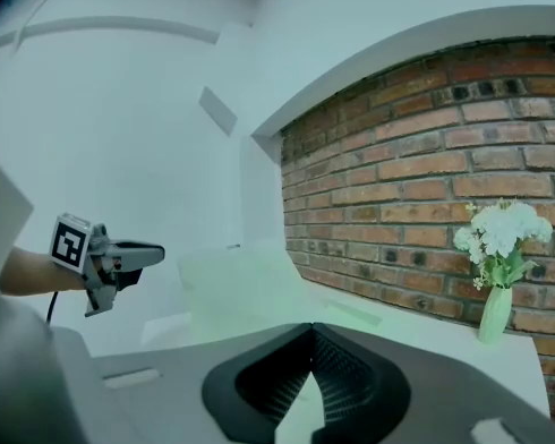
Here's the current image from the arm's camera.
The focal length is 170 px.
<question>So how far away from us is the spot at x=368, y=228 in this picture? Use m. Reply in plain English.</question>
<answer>From where the picture was taken, the spot at x=368, y=228 is about 0.450 m away.</answer>
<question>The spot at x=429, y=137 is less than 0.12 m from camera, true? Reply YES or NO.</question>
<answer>NO</answer>
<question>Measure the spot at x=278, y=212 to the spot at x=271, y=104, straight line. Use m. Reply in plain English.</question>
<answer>The distance from the spot at x=278, y=212 to the spot at x=271, y=104 is 0.459 m.</answer>
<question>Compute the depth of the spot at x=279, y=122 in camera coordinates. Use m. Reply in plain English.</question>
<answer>The camera's distance to the spot at x=279, y=122 comes out to 0.667 m.</answer>
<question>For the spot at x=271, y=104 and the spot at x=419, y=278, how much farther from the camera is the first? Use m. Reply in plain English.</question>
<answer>The extra depth of the spot at x=271, y=104 over the spot at x=419, y=278 is 0.278 m.</answer>
